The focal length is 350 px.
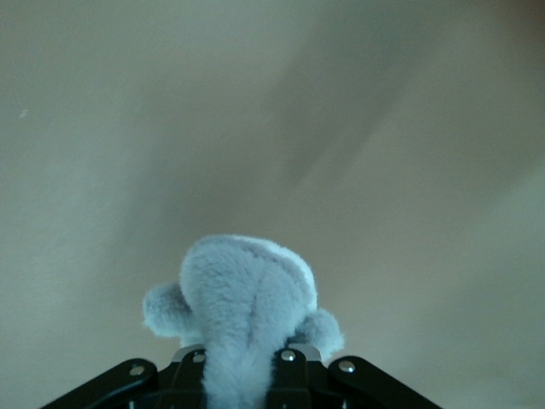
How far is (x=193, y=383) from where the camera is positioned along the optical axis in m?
0.100

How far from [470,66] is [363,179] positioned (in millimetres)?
126

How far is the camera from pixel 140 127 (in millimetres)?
276

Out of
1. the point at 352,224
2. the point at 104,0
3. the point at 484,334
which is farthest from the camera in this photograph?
the point at 484,334

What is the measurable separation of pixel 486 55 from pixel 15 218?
41.8cm

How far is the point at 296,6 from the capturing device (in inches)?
9.77

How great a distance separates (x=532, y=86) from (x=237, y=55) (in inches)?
9.98

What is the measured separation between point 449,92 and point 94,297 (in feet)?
1.248

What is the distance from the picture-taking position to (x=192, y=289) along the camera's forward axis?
13.7 cm

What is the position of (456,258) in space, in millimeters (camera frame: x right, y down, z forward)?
(201, 58, 377)

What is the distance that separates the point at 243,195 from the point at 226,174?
0.026 m

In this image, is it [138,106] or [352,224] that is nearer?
[138,106]

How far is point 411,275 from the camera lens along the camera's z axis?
14.99 inches

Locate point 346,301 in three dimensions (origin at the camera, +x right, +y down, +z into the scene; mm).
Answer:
(83, 108, 388)

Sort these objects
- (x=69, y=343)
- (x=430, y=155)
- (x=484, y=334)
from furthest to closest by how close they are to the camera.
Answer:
1. (x=484, y=334)
2. (x=69, y=343)
3. (x=430, y=155)

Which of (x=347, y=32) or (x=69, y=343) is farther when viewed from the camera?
(x=69, y=343)

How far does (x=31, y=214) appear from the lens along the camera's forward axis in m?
0.299

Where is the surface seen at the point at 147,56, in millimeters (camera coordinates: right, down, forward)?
(-92, -108, 252)

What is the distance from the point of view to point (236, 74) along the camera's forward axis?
10.44 inches

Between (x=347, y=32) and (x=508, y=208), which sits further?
(x=508, y=208)

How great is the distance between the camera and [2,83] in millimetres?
250

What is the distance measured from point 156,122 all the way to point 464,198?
29.6cm

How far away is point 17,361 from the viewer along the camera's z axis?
0.373 meters
